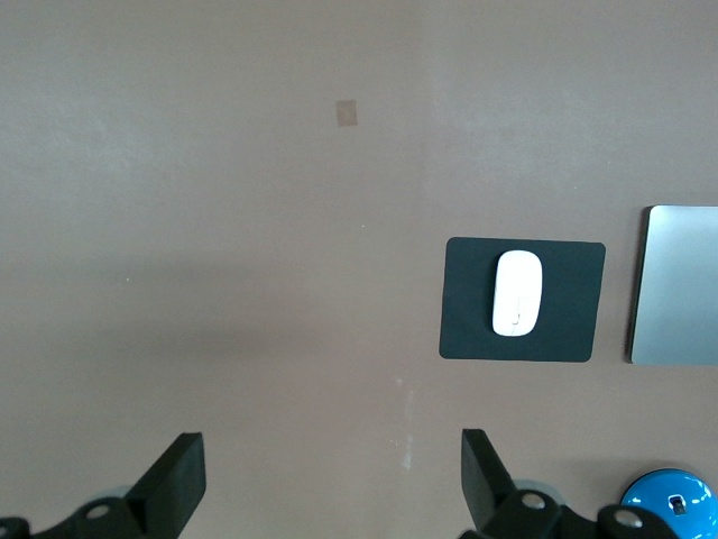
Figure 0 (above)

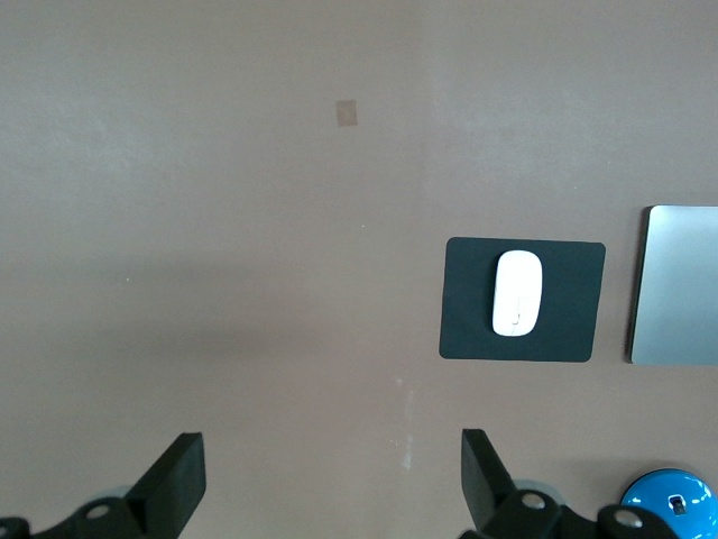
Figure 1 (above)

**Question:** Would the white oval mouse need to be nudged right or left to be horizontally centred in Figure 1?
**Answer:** left

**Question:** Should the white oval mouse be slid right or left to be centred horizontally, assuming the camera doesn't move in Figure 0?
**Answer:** left

